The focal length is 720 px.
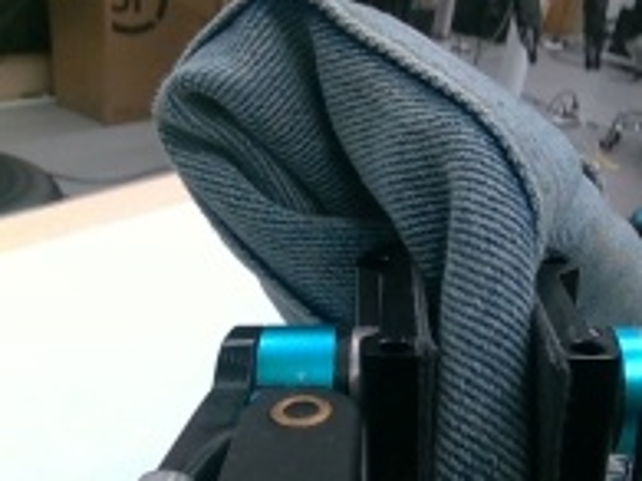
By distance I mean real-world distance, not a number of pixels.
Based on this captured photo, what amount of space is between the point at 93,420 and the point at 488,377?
26.2 cm

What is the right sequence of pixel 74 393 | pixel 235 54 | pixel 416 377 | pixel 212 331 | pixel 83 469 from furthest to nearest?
pixel 212 331 > pixel 74 393 > pixel 83 469 > pixel 235 54 > pixel 416 377

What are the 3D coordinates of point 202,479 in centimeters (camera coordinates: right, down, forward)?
(-1.2, 2.4, 7.1)

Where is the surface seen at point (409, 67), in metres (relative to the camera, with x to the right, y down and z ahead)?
(0.012, -0.023, 0.098)

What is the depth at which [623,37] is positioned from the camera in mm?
2858

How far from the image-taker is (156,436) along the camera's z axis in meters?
0.308

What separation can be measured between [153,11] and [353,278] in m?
2.606

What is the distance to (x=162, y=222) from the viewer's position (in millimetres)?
487

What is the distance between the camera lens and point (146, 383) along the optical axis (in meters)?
0.338

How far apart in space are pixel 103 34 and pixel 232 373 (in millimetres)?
2541

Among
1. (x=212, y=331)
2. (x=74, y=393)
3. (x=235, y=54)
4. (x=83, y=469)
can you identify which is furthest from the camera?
(x=212, y=331)

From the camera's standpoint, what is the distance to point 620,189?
2.549 m

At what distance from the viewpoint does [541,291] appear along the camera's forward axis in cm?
9.7

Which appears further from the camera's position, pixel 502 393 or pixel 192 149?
pixel 192 149

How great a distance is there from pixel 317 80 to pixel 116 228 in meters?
0.383

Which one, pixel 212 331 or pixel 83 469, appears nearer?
pixel 83 469

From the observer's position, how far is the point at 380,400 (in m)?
0.083

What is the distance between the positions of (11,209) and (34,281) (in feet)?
2.071

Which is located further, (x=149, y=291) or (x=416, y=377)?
(x=149, y=291)

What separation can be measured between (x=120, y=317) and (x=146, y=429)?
88 millimetres

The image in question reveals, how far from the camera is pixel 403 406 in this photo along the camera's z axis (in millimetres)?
83

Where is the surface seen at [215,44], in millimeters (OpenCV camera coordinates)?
(-15, -29, 110)

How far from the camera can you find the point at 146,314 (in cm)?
38.9
